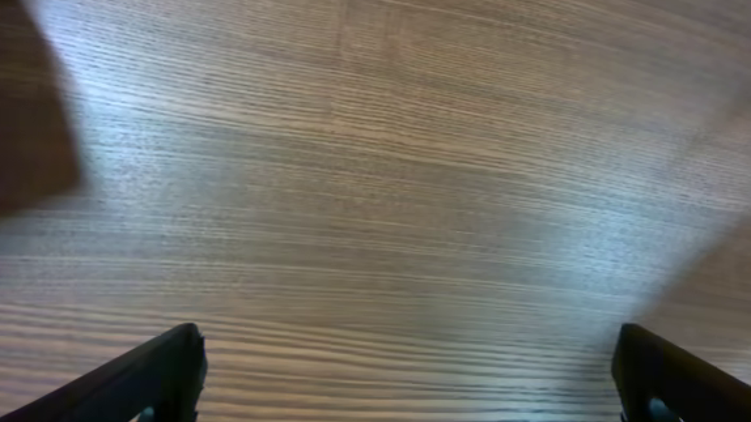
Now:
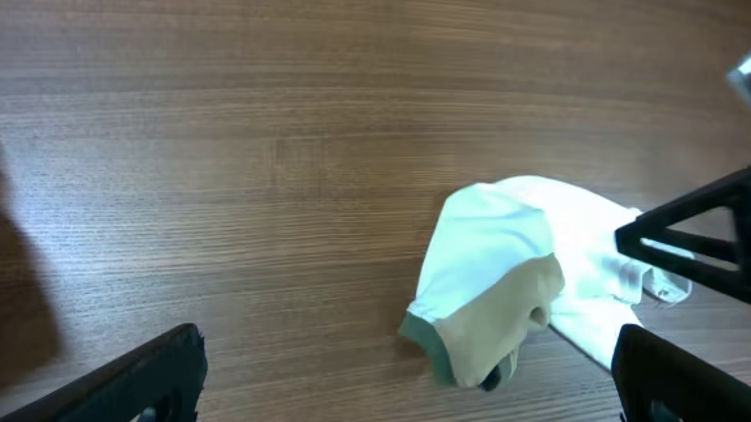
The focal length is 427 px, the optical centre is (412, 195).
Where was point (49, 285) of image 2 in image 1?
[72, 108]
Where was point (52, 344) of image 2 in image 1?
[71, 173]
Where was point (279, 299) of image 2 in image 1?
[321, 181]
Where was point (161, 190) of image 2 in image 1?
[208, 25]
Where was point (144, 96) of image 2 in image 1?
out of view
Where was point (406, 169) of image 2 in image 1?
[490, 65]
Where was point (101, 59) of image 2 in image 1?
out of view
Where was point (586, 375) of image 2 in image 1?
hidden
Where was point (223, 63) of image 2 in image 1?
out of view
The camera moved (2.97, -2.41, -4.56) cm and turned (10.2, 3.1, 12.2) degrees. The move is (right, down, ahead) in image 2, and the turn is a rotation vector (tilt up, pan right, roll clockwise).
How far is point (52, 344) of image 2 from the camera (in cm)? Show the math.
Match in image 1: (71, 173)
Lens distortion: small
Without the rotation = (71, 173) rotated by (-10.2, -3.1, -12.2) degrees = (35, 330)
Shift in x = 35 − 52 = -17 px
Pixels from centre = 35 − 412 = -377 px
Depth = (focal length × move right − pixels from centre × move ahead) ÷ shift = (427 × 2.97 − (-377) × (-4.56)) ÷ (-17) = (1268.19 − 1719.12) ÷ (-17) = -450.93 ÷ (-17) = 26.5 cm
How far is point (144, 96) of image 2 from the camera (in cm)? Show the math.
Match in image 1: out of view, so can't triangulate
Estimated depth ≈ 32.4 cm
